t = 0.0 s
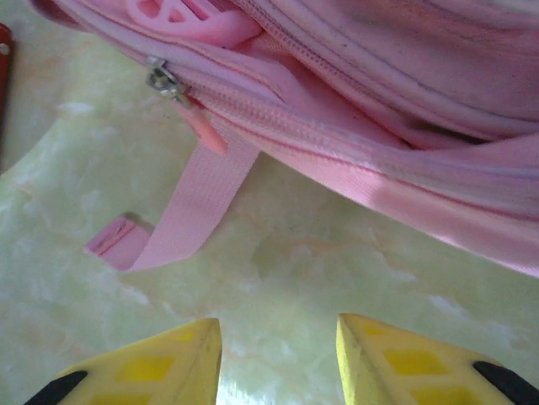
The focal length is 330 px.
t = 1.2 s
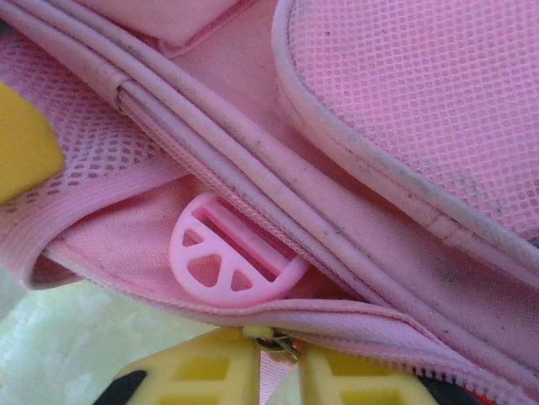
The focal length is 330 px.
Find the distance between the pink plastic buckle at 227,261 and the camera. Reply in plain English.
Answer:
Around 7.6cm.
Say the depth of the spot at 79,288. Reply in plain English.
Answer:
Roughly 17.2cm from the viewpoint.
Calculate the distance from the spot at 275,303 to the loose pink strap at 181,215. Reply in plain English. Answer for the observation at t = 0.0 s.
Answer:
6.2cm
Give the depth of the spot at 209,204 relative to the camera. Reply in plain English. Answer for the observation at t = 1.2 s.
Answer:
The camera is 8.2cm from the spot at 209,204.
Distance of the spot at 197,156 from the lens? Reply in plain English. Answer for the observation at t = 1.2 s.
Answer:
I'd estimate 7.5cm.
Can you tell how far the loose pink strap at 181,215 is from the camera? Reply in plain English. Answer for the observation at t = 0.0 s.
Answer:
It's about 16.2cm away.
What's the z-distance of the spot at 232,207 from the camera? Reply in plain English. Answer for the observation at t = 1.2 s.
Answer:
It's roughly 8.1cm from the lens.
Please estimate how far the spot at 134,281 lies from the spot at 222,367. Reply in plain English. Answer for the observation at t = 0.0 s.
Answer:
roughly 6.4cm
